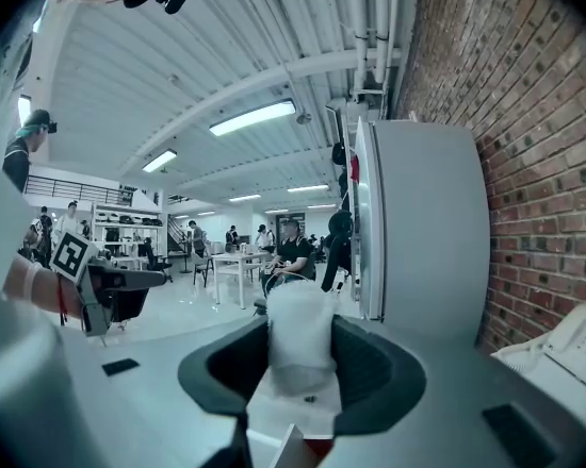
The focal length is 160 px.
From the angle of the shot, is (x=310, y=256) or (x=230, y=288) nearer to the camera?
(x=310, y=256)

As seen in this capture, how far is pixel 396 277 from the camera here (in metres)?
0.515

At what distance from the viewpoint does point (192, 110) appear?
1686mm

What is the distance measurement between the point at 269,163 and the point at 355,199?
2844 mm

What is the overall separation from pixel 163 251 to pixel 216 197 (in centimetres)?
203.2

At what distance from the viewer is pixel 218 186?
13.026 ft

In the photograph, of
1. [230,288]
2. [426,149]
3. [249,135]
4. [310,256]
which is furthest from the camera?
[230,288]

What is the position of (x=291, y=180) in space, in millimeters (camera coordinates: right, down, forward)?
(-44, -1273, 3711)

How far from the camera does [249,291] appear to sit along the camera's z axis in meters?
2.899

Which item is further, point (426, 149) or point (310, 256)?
point (310, 256)

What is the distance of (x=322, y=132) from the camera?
8.329ft

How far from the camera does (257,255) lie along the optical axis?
8.232ft

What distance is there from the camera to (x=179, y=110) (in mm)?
1720

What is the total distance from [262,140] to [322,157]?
121.6 centimetres

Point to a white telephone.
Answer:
(584, 345)

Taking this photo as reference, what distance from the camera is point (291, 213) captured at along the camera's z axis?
4026 mm

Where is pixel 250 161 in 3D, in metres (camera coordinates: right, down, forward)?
(-0.964, -1.662, 3.461)

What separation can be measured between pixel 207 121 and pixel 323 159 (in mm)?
2228
